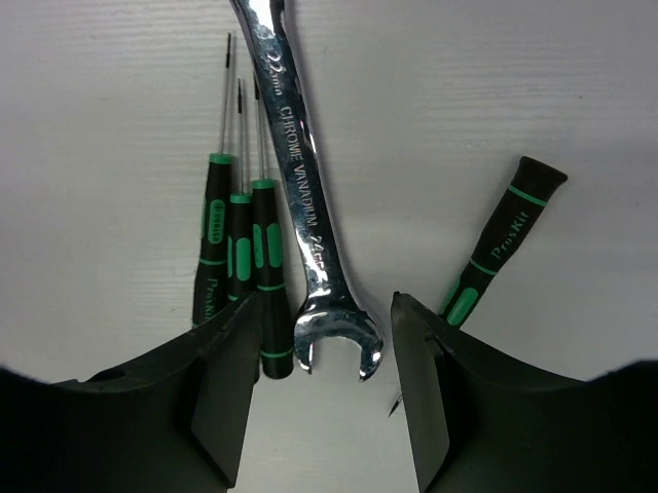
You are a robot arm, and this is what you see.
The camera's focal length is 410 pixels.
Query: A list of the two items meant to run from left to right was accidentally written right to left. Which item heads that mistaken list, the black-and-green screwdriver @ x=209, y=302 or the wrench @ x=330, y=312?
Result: the wrench
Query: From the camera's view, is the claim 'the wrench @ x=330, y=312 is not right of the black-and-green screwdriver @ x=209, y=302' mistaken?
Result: yes
